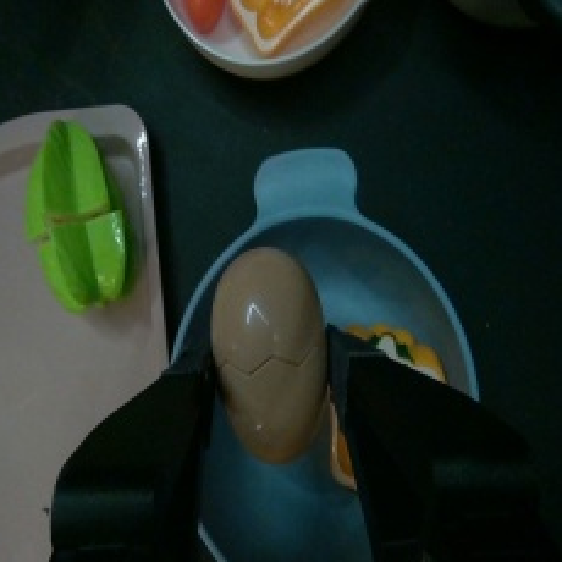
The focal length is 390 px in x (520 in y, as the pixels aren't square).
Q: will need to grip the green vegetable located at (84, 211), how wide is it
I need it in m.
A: I'd say 0.041m.
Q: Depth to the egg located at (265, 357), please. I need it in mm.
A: The camera is 115mm from the egg located at (265, 357).
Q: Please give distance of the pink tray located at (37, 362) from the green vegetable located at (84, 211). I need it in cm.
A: About 8.7cm apart.
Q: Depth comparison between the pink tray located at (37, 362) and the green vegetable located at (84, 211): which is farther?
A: The pink tray sits farther back.
